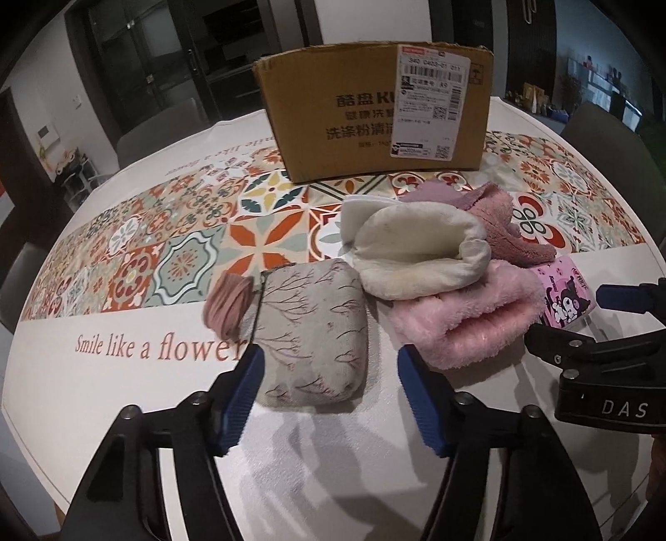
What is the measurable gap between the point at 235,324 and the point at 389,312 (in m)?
0.11

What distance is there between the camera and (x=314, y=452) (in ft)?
0.41

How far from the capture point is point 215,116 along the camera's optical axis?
1.25 metres

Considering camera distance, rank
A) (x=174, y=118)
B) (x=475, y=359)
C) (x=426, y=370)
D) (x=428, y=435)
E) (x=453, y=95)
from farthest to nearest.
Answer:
(x=174, y=118), (x=453, y=95), (x=475, y=359), (x=426, y=370), (x=428, y=435)

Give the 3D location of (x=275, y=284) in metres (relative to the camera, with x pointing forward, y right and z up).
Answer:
(0.187, -0.041, -0.001)

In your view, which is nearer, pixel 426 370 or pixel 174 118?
pixel 426 370

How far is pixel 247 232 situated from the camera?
0.24m

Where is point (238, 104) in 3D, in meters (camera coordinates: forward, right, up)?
(2.542, -1.169, 2.286)

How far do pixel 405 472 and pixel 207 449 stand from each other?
0.11 metres

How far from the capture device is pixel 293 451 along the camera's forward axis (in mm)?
127

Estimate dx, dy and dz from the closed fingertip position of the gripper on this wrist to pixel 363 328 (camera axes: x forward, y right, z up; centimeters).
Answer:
(1.4, 2.0, 0.9)

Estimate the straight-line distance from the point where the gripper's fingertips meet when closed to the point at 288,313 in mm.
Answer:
50

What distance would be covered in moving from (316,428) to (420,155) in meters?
0.27

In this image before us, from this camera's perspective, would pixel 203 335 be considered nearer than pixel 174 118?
Yes

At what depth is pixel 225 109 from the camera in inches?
100.94

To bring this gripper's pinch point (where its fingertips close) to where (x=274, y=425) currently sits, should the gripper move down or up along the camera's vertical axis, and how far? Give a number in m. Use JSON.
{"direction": "down", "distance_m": 0.053}

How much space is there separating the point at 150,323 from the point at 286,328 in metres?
0.15

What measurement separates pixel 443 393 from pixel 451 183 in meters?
0.24

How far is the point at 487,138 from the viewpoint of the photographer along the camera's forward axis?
30.8 centimetres

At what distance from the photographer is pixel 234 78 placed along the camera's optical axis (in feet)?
7.36

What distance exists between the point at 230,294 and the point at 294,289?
45mm

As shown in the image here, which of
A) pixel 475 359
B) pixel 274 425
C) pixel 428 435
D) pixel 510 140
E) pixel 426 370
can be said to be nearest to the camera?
pixel 428 435

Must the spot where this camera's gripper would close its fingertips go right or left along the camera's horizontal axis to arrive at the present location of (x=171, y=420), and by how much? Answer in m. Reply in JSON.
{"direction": "left", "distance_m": 0.050}

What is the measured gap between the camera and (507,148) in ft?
0.94

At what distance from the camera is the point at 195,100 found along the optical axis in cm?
53.8

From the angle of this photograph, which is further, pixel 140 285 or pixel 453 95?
pixel 140 285

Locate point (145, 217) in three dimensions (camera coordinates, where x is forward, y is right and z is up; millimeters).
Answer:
(324, -295, 105)
